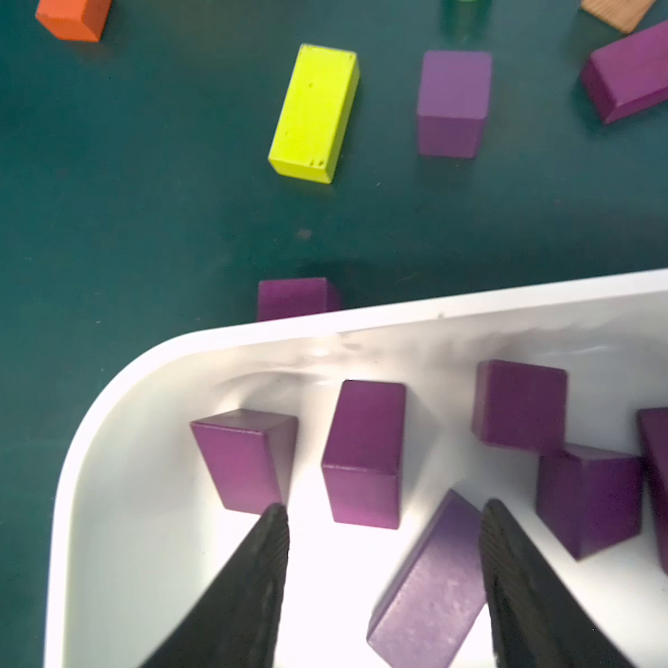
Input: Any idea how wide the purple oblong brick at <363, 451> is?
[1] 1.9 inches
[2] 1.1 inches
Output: 2
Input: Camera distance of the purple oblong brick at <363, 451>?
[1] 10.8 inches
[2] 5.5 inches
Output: 2
